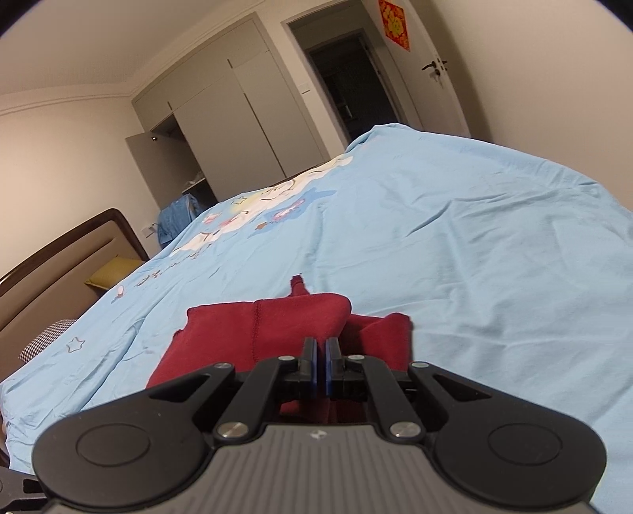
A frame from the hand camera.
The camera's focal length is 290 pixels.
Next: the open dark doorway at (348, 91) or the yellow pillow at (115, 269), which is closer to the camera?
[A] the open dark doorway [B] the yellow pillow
B

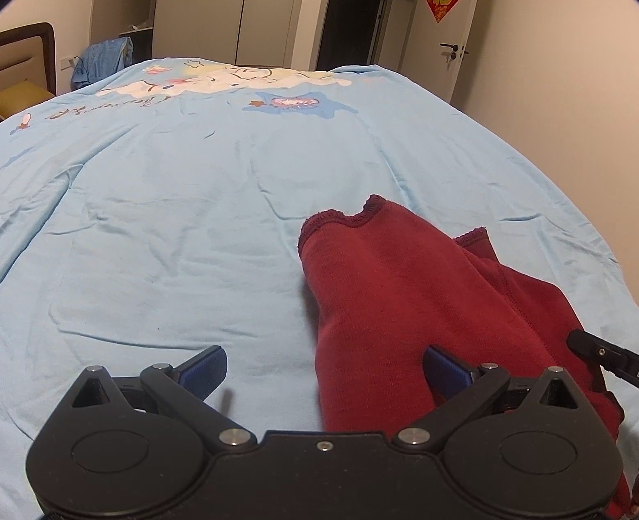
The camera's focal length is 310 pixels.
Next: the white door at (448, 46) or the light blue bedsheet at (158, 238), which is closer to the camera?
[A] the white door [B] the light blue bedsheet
B

